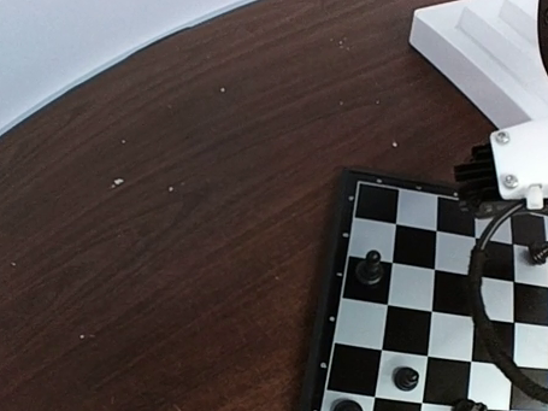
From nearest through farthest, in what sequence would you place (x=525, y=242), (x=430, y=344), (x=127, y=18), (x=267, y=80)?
1. (x=430, y=344)
2. (x=525, y=242)
3. (x=267, y=80)
4. (x=127, y=18)

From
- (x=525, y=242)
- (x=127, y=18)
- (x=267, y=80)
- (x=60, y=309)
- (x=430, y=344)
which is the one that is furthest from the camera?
(x=127, y=18)

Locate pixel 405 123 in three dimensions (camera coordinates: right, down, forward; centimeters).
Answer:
(12.2, -7.8, 36.2)

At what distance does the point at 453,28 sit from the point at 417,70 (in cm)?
9.7

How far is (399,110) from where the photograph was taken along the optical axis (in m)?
0.371

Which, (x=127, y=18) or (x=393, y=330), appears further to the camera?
(x=127, y=18)

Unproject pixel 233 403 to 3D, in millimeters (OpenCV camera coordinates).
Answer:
(-29, 133, 252)

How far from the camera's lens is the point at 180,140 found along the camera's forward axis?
14.72 inches

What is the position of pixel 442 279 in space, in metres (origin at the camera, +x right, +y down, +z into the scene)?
(0.119, 0.051, 0.267)

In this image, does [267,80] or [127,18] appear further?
[127,18]

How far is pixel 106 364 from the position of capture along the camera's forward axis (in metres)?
0.272

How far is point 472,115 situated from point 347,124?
0.425 feet

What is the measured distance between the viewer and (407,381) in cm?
23.0

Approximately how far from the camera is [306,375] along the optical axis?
244 mm

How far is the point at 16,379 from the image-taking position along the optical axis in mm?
269

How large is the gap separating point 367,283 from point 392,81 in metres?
0.229

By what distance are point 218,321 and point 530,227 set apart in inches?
10.04

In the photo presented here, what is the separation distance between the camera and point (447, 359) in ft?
0.779

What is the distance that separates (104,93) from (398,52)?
0.330 metres

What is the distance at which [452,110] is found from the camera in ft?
1.208

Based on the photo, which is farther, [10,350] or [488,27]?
[488,27]

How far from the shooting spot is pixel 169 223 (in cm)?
32.9

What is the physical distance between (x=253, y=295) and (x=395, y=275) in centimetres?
10.4
